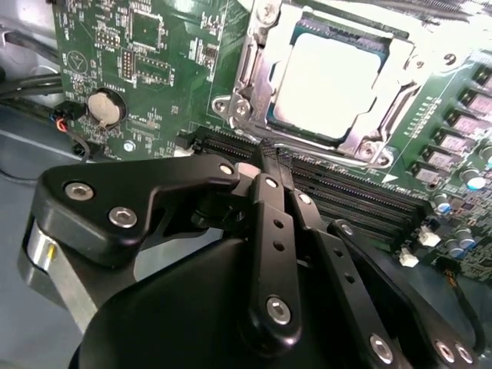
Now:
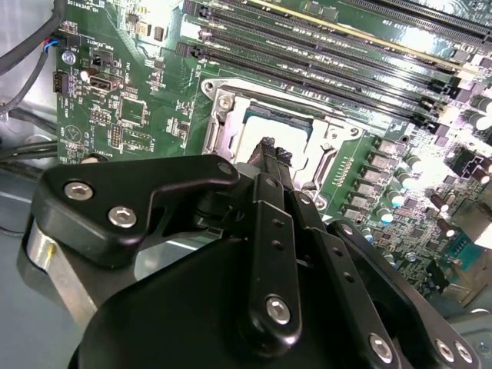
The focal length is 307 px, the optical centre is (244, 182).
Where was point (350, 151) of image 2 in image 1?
[438, 89]
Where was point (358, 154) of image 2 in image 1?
[449, 94]
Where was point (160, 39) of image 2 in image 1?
out of view
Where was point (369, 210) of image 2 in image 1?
[450, 171]
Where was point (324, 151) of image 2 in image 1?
[401, 87]
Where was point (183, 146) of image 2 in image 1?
[210, 79]
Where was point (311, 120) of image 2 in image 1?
[388, 41]
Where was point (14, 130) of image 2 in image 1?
[17, 59]
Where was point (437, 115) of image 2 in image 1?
out of view
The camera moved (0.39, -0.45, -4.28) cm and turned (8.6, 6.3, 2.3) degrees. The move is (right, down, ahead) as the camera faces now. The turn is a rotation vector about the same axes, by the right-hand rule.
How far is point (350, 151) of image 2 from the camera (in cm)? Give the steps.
Match in image 1: (438, 89)
Lens distortion: small
With the camera's turn undone = (438, 89) rotated by (-8.6, -6.3, -2.3) degrees = (386, 135)
Shift in x = 386 - 350 = 36 px
Pixels from centre = 386 - 244 = 142 px
Depth = (focal length * move right - pixels from centre * move ahead) / shift = (307 * 0.39 - 142 * (-4.28)) / 36 = (119.73 - (-607.76)) / 36 = 727.49 / 36 = 20.2 cm
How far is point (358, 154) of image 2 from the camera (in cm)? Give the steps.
Match in image 1: (449, 94)
Lens distortion: small
With the camera's turn undone = (449, 94) rotated by (-8.6, -6.3, -2.3) degrees = (396, 139)
Shift in x = 396 - 358 = 38 px
Pixels from centre = 396 - 244 = 152 px
Depth = (focal length * move right - pixels from centre * move ahead) / shift = (307 * 0.39 - 152 * (-4.28)) / 38 = (119.73 - (-650.56)) / 38 = 770.29 / 38 = 20.3 cm
